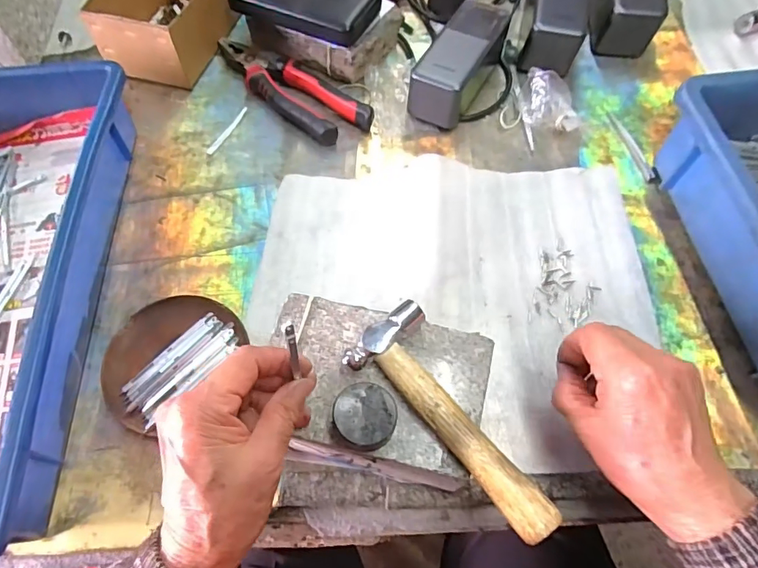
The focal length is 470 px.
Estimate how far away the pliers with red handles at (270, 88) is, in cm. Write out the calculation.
Edges: (218, 42), (368, 133)
Physical size: about 19.0 cm
Size in the image = sqrt((368 - 218)^2 + (133 - 42)^2) = 175 px
Depth = focal length * physical size / size in the image = 470 * 19.0 / 175 = 51.0 cm
